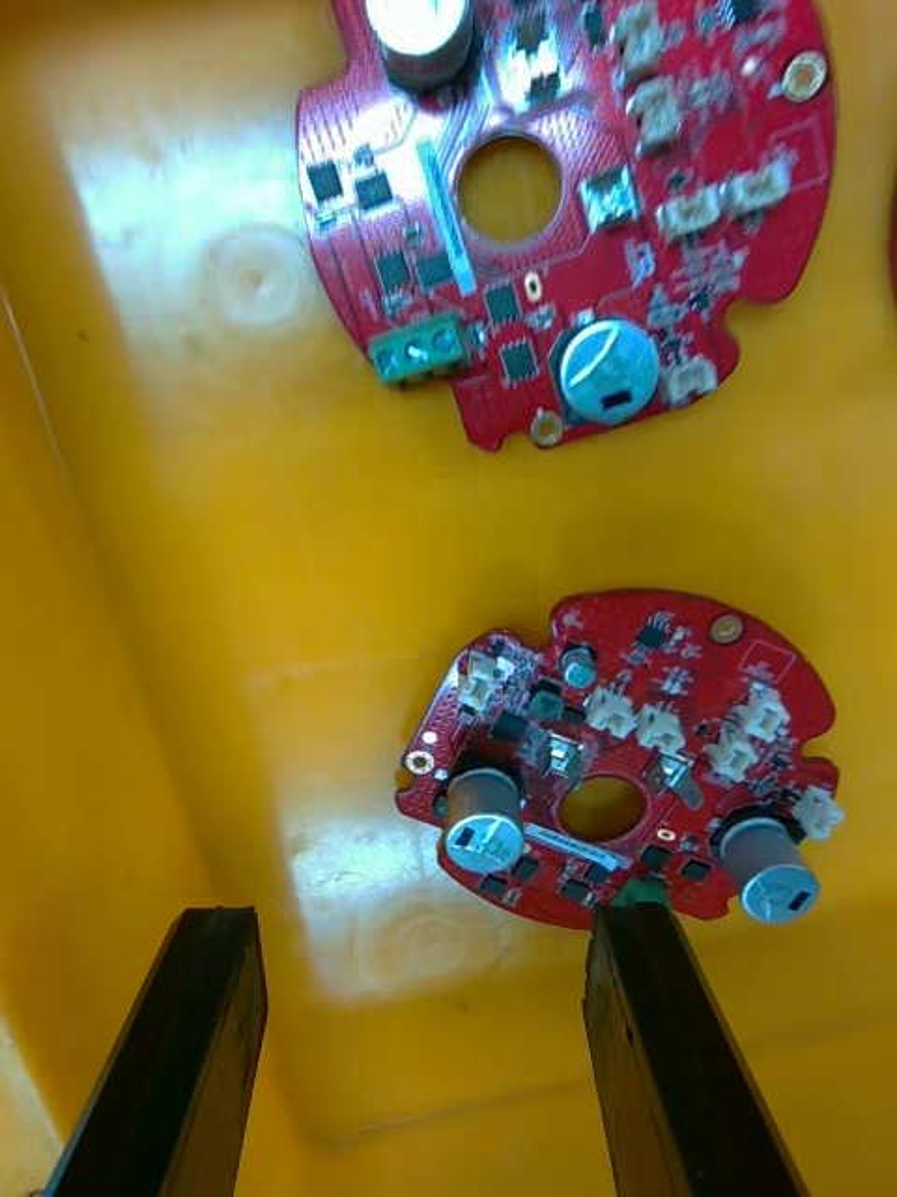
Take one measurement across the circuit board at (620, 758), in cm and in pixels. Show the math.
Physical size ≈ 8.4 cm
Opposite edges: (410, 770), (800, 748)
Size in the image = √((800 - 410)² + (770 - 748)²) = 391 px
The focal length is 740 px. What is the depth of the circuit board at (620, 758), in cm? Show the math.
Distance from the camera = focal length × physical size / size in the image = 740 × 8.4 / 391 = 15.9 cm
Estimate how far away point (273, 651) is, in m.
0.159
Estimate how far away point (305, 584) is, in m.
0.155
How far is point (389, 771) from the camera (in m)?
0.168
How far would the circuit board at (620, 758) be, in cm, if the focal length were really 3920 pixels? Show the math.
Distance from the camera = focal length × physical size / size in the image = 3920 × 8.4 / 391 = 84.2 cm
